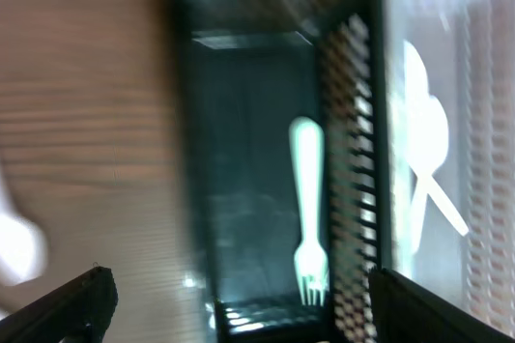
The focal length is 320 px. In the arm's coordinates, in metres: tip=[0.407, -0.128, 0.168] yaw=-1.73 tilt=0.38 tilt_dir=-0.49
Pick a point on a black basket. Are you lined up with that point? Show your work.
Black basket: pixel (280, 58)
Spot straight below the gripper: (211, 195)
Gap right in the picture ≈ 0.057 m
Gap up in the picture ≈ 0.113 m
Picture right, in the arm's axes = (cos(yaw), sin(yaw)) = (cos(-1.73), sin(-1.73)) = (-0.159, -0.987)
Picture up, in the arm's axes = (-sin(yaw), cos(yaw)) = (0.987, -0.159)
Move = gap right × picture right + gap up × picture up = 0.057 × (-0.159, -0.987) + 0.113 × (0.987, -0.159) = (0.102, -0.074) m
Target = tip + move = (0.407, -0.128) + (0.102, -0.074) = (0.509, -0.202) m
Length of the move = √(0.102² + (-0.074)²) = 0.126 m
Lined up (within 0.02 m)? 0.126 ≥ 0.02, so no
